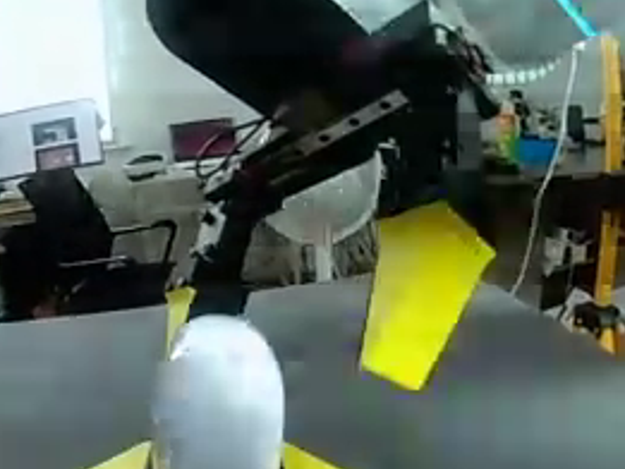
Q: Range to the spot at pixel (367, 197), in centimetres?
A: I'd estimate 117.0 cm.
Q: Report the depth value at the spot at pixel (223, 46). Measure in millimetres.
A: Depth: 179 mm.
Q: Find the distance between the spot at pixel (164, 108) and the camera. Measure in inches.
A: It's 100.0 in away.
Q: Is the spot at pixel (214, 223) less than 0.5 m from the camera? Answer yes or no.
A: Yes
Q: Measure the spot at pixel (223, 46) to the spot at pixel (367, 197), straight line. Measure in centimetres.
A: That's roughly 100.4 cm.
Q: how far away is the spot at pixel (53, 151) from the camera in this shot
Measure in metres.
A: Close to 2.126 m.
